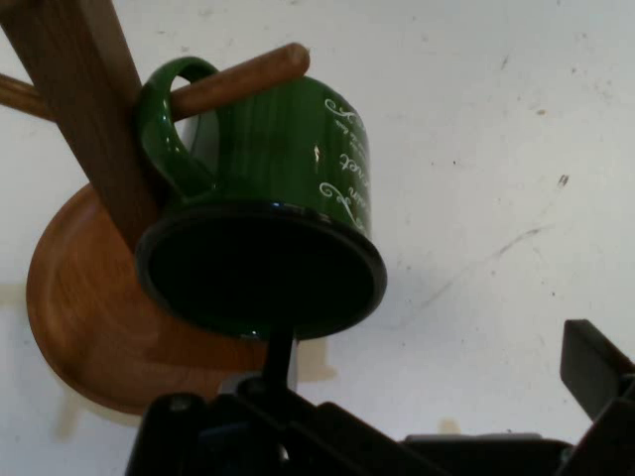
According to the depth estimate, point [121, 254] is 32.2 cm from the camera.
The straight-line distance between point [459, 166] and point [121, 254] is 19.9 cm.
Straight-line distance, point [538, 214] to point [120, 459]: 25.2 cm.
